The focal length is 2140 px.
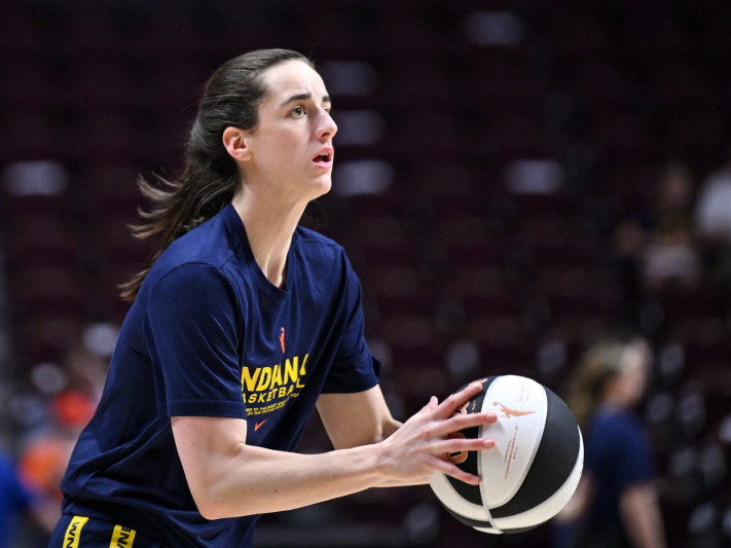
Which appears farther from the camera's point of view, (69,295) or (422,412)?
(69,295)

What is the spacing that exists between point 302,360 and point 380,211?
13.7m

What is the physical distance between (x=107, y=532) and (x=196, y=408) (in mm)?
594

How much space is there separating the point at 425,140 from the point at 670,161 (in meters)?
2.32

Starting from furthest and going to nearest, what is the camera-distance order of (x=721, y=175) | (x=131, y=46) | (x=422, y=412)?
(x=131, y=46)
(x=721, y=175)
(x=422, y=412)

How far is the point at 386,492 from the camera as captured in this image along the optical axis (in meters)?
14.9

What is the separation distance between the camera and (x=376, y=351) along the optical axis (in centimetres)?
1673

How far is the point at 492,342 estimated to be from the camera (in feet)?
54.5

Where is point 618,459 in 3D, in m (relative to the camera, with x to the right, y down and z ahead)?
(1.30, 0.95, 11.00)

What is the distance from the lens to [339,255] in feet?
19.1

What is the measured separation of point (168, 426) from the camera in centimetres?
491

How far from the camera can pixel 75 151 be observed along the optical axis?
20.1 m

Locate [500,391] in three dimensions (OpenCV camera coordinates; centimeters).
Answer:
(32, 28, 506)

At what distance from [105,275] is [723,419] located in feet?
18.4

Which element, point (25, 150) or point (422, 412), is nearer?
point (422, 412)

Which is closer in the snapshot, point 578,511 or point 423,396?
point 578,511

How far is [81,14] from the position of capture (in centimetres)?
2201

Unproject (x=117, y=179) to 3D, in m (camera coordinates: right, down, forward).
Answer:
(-2.26, -0.86, 19.48)

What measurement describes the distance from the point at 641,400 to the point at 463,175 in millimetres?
4401

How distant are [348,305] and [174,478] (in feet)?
3.09

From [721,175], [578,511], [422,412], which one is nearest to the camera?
[422,412]

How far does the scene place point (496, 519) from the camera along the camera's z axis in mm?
5114

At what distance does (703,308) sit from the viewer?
17.0 m
